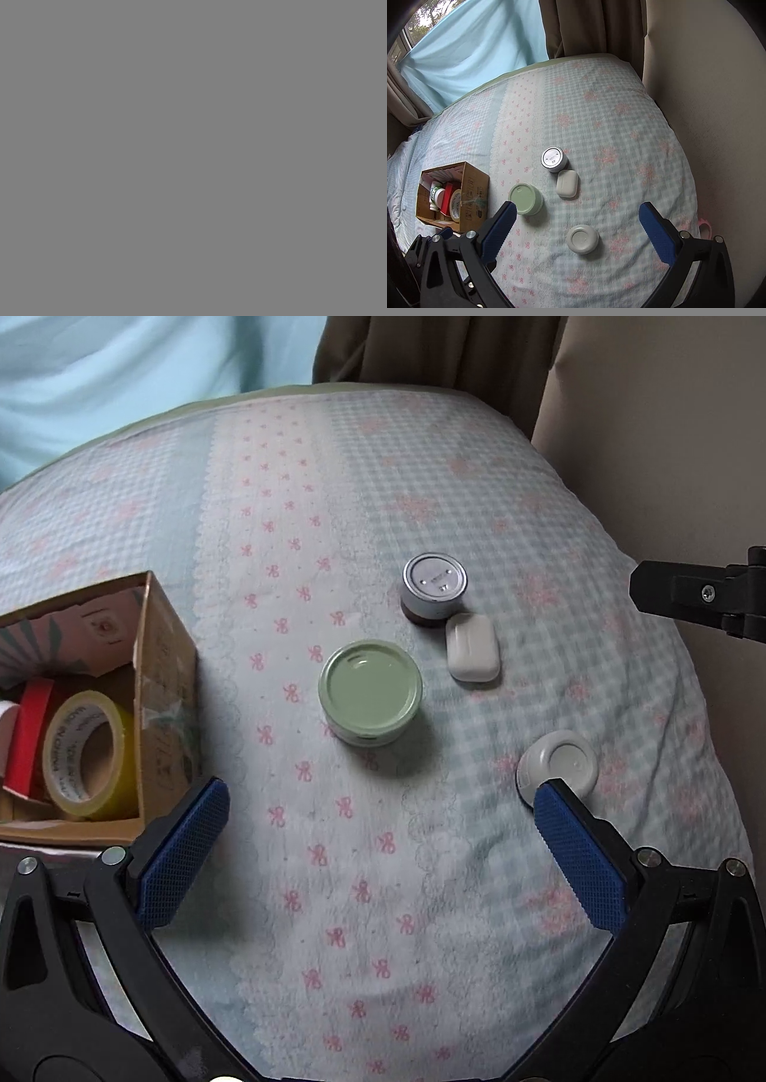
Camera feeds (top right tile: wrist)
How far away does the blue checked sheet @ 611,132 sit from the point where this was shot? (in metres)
0.343 m
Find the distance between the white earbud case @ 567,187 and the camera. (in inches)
11.6 in
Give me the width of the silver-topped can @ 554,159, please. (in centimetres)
5.0 cm
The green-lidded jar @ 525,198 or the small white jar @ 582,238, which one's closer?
The small white jar
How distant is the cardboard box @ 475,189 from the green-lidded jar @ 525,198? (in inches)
5.7 in
